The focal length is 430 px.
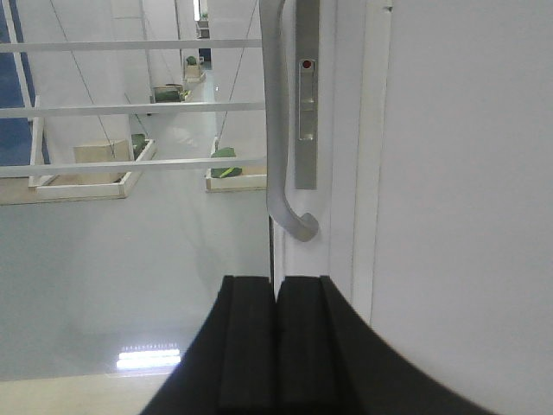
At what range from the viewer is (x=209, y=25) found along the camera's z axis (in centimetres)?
53.5

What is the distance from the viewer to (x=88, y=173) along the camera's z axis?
521 mm

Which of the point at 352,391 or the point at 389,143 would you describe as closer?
the point at 352,391

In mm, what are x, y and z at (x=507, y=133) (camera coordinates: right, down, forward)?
(286, -75, 535)

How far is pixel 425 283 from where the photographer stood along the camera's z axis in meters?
0.60

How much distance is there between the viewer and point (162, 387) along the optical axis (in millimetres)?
76

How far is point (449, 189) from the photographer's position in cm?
55.3

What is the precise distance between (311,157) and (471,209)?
0.23 m

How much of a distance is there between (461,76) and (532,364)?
1.503 feet

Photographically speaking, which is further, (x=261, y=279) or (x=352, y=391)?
(x=261, y=279)

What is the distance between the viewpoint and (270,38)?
0.43 metres

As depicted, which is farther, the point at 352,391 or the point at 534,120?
the point at 534,120

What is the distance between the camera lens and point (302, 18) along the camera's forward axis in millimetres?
456

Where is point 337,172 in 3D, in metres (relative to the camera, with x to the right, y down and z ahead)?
(0.073, -0.025, 0.511)

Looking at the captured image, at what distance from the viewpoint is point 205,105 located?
1.798 feet

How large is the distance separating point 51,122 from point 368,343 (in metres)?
0.50

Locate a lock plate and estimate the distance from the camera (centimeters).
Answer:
[307, 96], 47.4 centimeters

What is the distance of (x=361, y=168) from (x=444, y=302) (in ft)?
0.83
